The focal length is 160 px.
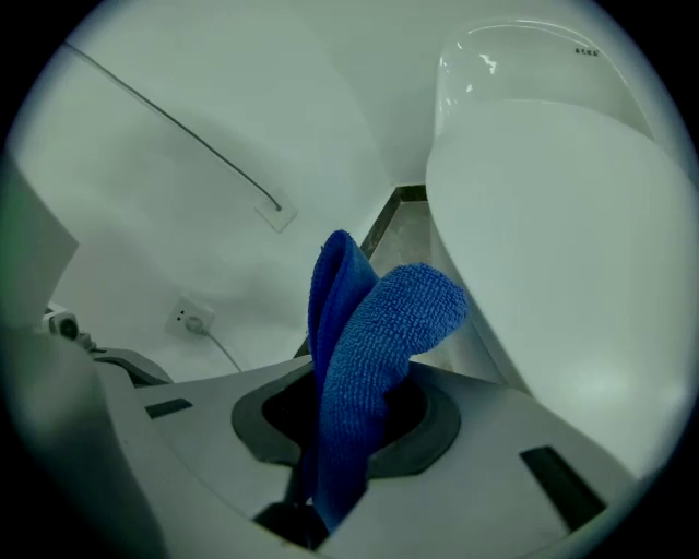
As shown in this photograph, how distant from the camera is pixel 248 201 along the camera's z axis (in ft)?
1.117

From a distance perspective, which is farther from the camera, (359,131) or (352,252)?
(359,131)

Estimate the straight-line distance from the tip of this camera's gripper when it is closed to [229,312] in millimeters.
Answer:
375

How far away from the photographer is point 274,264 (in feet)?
1.378

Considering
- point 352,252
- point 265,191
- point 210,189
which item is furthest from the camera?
point 265,191

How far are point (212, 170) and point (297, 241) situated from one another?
282 mm

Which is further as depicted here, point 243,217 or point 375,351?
point 243,217

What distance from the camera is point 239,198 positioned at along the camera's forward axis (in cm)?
32.4

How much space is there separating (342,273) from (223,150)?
0.435m

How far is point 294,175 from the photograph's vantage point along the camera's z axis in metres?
0.414

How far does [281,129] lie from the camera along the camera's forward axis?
347mm

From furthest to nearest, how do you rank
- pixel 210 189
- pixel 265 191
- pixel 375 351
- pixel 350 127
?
pixel 350 127
pixel 265 191
pixel 210 189
pixel 375 351

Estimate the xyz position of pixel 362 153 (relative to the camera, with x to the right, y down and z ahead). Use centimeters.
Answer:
(5.1, -52.6, 60.6)

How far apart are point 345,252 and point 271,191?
1.330 feet

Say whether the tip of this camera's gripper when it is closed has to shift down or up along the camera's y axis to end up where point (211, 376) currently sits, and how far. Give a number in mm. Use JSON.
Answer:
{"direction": "down", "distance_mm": 205}

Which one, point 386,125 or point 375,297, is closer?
point 375,297

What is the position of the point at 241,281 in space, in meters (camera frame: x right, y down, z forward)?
(-0.264, 0.011, 0.362)

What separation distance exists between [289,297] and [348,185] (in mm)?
459

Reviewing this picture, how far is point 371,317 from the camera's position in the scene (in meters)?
0.067

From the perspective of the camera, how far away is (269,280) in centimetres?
41.4

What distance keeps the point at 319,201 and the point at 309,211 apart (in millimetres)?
52

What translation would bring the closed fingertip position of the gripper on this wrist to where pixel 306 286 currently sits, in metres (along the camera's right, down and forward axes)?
(-0.130, -0.022, 0.400)

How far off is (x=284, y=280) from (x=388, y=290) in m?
0.428

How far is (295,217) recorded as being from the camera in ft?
1.454

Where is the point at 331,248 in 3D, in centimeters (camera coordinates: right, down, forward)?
(-1.1, -1.7, 9.5)

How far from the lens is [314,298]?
3.52 inches

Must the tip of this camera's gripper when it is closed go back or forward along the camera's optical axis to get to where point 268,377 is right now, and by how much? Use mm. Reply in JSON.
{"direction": "back", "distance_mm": 37}
